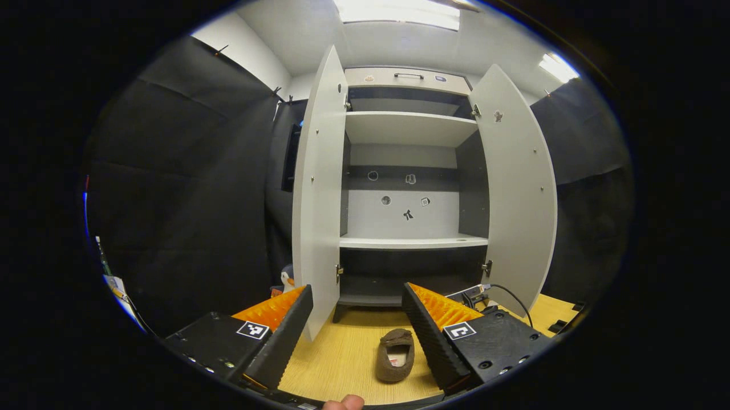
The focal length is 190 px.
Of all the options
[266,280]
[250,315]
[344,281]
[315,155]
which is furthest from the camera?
[266,280]

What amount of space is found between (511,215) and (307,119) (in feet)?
1.651

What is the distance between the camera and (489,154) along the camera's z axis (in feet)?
1.478

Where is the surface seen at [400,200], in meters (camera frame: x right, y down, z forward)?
(0.149, -0.030, 0.730)

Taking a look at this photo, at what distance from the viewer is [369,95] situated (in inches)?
23.93

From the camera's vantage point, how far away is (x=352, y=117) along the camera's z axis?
0.553m

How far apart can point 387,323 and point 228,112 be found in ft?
3.951

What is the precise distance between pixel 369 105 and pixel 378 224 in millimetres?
585

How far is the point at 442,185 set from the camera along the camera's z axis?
0.715 metres

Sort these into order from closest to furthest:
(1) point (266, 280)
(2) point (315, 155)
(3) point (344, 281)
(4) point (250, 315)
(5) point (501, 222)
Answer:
(4) point (250, 315), (2) point (315, 155), (5) point (501, 222), (3) point (344, 281), (1) point (266, 280)

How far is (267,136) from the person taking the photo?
887 mm

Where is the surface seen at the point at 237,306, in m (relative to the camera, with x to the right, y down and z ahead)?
(-0.622, 0.559, 0.605)

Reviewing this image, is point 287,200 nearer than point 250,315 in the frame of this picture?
No

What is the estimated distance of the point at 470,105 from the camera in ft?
1.676

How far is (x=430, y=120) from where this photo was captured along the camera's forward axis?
1.753ft

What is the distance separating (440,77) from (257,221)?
1146 mm

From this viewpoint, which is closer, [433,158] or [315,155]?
[315,155]

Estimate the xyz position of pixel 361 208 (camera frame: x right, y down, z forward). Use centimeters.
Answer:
(-0.8, 0.9, 74.3)

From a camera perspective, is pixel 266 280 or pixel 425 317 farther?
pixel 266 280

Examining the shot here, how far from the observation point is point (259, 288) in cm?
76.6

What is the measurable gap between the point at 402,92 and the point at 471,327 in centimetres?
77.4

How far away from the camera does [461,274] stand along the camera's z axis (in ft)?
1.964

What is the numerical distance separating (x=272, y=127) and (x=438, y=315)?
1.207 m
